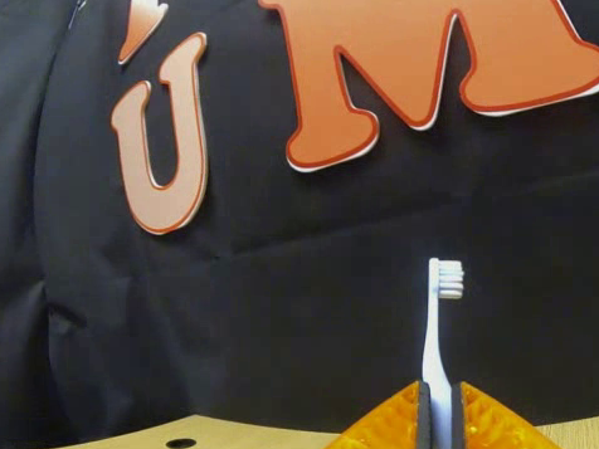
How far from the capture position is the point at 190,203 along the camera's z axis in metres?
0.556

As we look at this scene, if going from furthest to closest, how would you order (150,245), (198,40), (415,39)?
(150,245) → (198,40) → (415,39)

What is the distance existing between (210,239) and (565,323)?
44.4cm

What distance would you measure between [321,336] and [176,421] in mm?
404

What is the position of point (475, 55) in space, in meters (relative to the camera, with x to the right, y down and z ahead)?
(0.150, -0.179, 0.315)

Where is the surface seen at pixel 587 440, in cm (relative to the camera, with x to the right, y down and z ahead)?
(25.3, 24.9, 26.2)

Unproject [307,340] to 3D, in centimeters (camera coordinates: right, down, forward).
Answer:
(0.3, 15.8, 47.6)

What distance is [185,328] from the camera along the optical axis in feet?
1.974

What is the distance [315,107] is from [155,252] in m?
0.374

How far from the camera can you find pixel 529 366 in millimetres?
329

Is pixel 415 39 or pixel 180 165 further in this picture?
pixel 180 165

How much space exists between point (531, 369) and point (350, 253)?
0.233 m

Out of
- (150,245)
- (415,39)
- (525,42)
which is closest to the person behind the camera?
(525,42)

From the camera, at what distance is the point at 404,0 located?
0.346 metres

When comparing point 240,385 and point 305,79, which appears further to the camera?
point 240,385

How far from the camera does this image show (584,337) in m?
0.294

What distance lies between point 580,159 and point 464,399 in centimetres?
28.0

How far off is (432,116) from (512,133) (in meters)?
0.078

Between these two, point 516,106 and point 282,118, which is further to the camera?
point 282,118

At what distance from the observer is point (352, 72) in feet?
1.272

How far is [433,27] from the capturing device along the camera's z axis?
1.090 ft

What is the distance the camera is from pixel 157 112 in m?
0.598

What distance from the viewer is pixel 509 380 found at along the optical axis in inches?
13.47
